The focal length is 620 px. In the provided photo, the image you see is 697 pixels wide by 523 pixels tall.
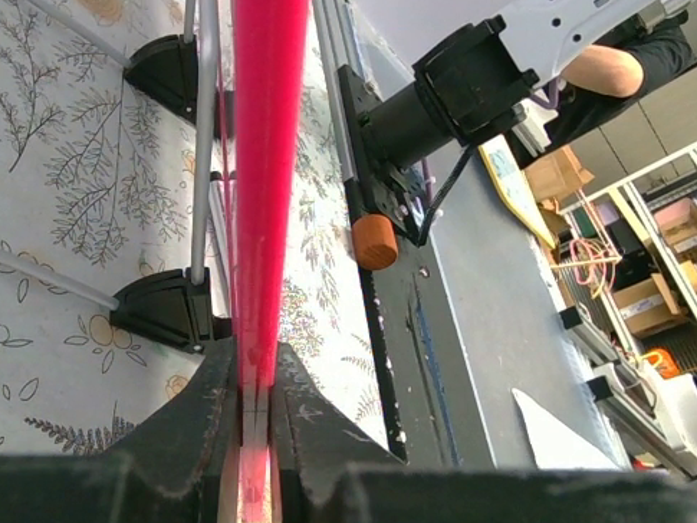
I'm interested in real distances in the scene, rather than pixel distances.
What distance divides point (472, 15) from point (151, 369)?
0.762m

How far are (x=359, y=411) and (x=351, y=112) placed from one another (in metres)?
0.309

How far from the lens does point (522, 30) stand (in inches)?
18.86

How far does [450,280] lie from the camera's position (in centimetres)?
59.0

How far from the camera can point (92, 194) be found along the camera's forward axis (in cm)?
25.6

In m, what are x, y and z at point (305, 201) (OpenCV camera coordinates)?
(-0.031, -0.041, 0.428)

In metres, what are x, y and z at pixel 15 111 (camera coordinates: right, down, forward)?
(-0.138, -0.062, 0.240)

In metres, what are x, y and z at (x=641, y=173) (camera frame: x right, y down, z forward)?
(1.879, -0.571, 4.305)

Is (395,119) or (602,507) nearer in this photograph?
(602,507)

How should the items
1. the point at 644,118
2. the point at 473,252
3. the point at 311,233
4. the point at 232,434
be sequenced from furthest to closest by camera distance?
the point at 644,118
the point at 473,252
the point at 311,233
the point at 232,434

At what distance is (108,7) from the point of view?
0.337m

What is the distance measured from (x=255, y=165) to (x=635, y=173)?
467.3cm

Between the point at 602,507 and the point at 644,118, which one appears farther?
the point at 644,118

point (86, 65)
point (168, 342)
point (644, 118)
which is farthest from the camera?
point (644, 118)

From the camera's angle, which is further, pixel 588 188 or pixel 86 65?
pixel 588 188

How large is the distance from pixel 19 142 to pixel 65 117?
0.035 metres

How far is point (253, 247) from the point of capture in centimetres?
7.7

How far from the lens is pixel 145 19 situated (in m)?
0.364

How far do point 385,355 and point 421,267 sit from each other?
144 millimetres

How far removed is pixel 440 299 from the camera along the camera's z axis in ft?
1.784

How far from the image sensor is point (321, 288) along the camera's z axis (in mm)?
387

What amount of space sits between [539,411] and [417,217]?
8.81 inches

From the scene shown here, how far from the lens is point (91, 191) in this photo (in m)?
0.256
